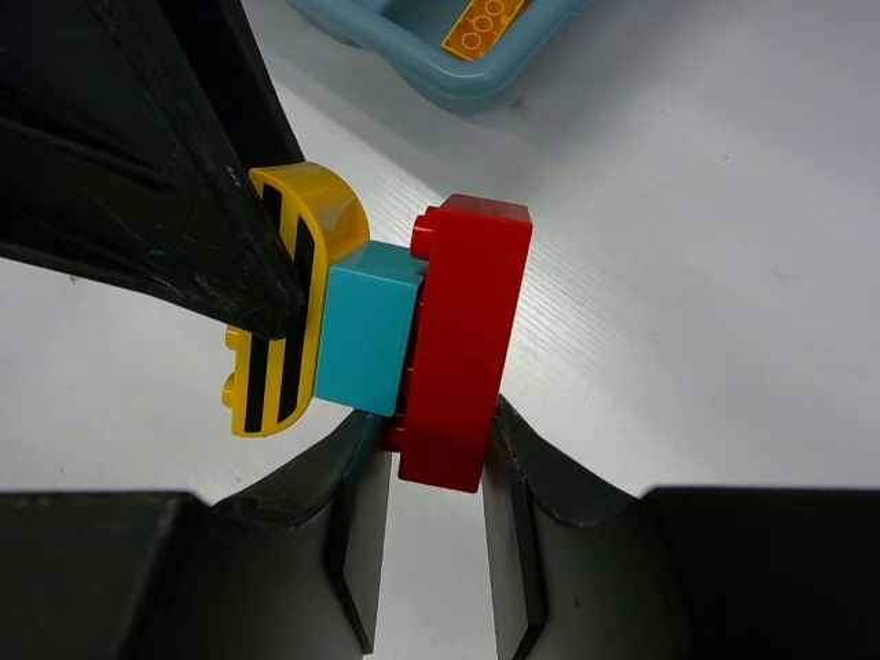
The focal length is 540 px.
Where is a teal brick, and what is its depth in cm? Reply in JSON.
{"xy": [366, 336], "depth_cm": 11.8}
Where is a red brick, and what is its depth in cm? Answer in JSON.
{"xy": [461, 344], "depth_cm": 11.5}
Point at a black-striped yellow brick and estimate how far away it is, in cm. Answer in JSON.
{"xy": [293, 366], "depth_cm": 12.3}
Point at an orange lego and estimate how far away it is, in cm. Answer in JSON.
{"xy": [486, 25], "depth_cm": 37.7}
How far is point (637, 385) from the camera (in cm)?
31.7
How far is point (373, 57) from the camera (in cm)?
41.8
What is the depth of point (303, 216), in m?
0.113
